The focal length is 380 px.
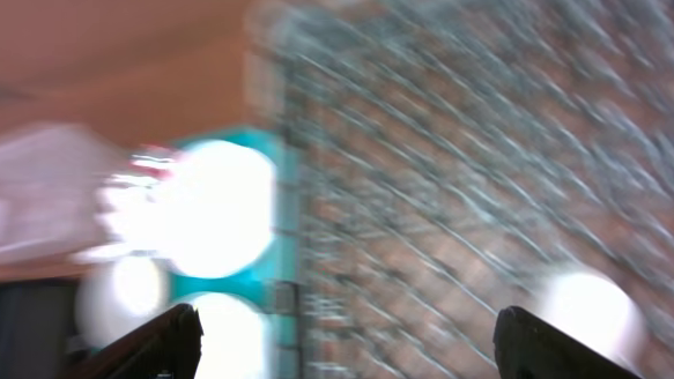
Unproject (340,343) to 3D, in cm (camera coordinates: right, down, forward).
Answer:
(0.4, 16.9, 41.1)

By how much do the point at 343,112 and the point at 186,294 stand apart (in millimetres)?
323

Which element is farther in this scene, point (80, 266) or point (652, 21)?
point (80, 266)

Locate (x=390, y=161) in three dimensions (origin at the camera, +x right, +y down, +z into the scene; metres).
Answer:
(0.064, -0.034, 0.445)

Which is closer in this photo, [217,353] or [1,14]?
[217,353]

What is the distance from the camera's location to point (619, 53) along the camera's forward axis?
1.213ft

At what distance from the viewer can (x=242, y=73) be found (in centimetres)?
59.6

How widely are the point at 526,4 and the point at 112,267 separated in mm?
639

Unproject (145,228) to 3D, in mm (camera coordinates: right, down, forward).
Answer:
(-276, 56, 546)

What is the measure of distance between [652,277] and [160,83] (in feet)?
2.407

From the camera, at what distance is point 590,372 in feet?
0.195

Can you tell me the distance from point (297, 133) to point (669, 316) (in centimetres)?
41.5

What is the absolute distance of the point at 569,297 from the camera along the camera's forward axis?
13.35 inches

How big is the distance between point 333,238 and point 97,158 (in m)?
0.428

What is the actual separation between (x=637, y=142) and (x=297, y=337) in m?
0.390

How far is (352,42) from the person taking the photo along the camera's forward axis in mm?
496

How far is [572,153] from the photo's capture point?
0.367m

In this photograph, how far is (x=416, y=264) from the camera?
1.331 ft

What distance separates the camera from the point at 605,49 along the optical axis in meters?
0.376

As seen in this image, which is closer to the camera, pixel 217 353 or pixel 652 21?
pixel 652 21

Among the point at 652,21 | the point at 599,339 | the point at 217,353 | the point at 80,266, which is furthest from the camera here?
the point at 80,266

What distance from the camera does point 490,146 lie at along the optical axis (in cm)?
40.1

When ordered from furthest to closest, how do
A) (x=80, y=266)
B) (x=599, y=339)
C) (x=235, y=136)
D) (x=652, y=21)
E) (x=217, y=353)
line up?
(x=80, y=266)
(x=235, y=136)
(x=217, y=353)
(x=652, y=21)
(x=599, y=339)
